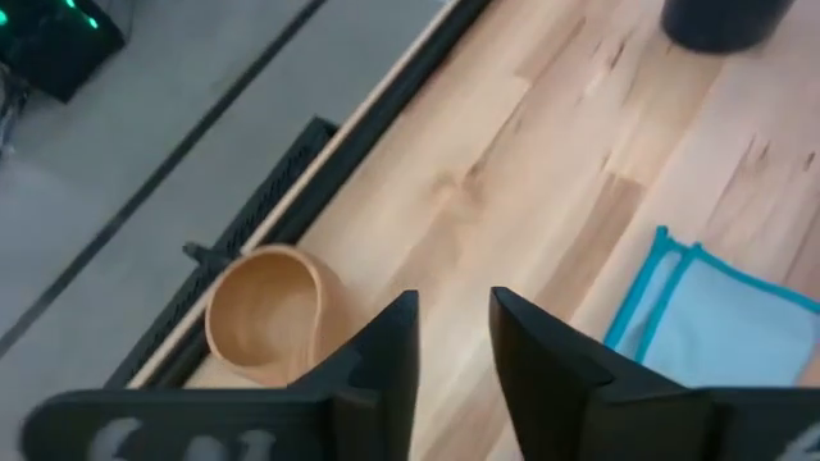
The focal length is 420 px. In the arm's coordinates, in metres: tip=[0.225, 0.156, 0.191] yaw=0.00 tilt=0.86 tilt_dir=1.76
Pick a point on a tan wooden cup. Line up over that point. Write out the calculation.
Tan wooden cup: at (277, 314)
Going straight down, the gripper lands at: (494, 397)
Offset right in the image ≈ -0.169 m
Offset up in the image ≈ 0.067 m
Image right, in the arm's axes = (cos(yaw), sin(yaw)) = (cos(0.00), sin(0.00)) = (1.000, 0.000)
Image up, in the arm's axes = (-sin(yaw), cos(yaw)) = (0.000, 1.000)
Move = offset right × image right + offset up × image up = -0.169 × (1.000, 0.000) + 0.067 × (0.000, 1.000) = (-0.169, 0.067) m
New position = tip + move = (0.225, 0.156) + (-0.169, 0.067) = (0.056, 0.223) m
Length of the move = √((-0.169)² + 0.067²) = 0.182 m
Lined up to begin with (within 0.02 m)? 0.182 ≥ 0.02, so no
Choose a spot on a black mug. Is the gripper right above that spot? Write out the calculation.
Black mug: at (713, 26)
Going straight down, the gripper lands at: (494, 397)
Offset right in the image ≈ 0.202 m
Offset up in the image ≈ 0.270 m
Image right, in the arm's axes = (cos(yaw), sin(yaw)) = (cos(0.00), sin(0.00)) = (1.000, 0.000)
Image up, in the arm's axes = (-sin(yaw), cos(yaw)) = (0.000, 1.000)
Move = offset right × image right + offset up × image up = 0.202 × (1.000, 0.000) + 0.270 × (0.000, 1.000) = (0.202, 0.270) m
New position = tip + move = (0.225, 0.156) + (0.202, 0.270) = (0.427, 0.426) m
Length of the move = √(0.202² + 0.270²) = 0.337 m
Lined up (within 0.02 m)? 0.337 ≥ 0.02, so no
